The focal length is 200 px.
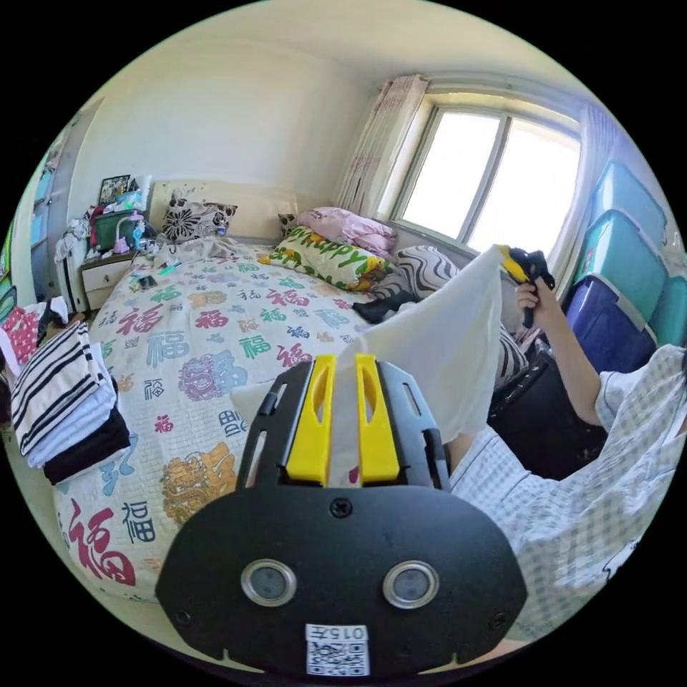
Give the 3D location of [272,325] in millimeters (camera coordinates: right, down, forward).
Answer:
(-329, -107, 854)

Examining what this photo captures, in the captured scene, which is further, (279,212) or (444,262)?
(279,212)

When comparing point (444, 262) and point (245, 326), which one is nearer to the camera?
point (245, 326)

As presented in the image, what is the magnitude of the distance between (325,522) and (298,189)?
2.771m

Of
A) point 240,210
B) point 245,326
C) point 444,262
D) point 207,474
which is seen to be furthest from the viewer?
point 240,210

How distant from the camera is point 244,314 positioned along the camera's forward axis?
86.1 centimetres

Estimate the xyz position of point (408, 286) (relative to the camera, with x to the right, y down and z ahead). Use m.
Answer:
(0.428, -0.430, 1.305)

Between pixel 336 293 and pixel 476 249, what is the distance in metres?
1.331

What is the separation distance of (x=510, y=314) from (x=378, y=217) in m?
1.583

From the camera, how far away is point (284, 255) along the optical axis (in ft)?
5.233

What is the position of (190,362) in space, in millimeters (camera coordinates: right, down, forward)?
(-526, 44, 559)

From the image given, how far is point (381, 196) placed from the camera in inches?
67.37

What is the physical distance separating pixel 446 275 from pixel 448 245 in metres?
0.596

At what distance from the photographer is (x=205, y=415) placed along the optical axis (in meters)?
0.453

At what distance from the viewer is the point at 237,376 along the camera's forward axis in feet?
1.934

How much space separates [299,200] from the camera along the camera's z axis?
2.017 m

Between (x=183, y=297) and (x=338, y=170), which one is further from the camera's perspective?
(x=338, y=170)

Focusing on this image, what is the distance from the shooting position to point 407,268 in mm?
1307

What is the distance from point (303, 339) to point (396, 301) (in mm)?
690

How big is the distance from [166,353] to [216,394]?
0.284 metres

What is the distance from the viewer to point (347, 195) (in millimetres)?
1967

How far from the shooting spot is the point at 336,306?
1.216 metres

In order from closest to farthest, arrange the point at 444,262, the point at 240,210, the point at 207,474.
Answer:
the point at 207,474 < the point at 444,262 < the point at 240,210
